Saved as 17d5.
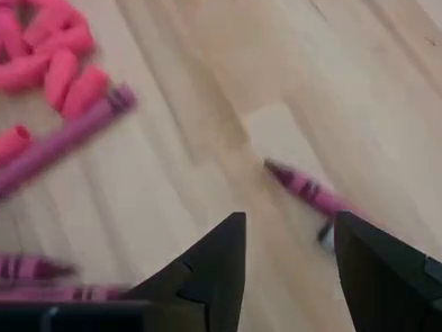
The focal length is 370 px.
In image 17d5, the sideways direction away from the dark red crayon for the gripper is right.
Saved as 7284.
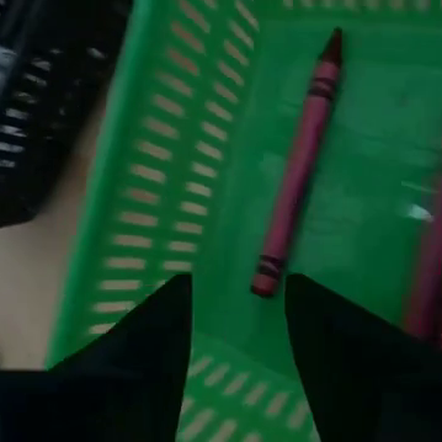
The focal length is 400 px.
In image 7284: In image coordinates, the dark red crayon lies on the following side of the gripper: right.
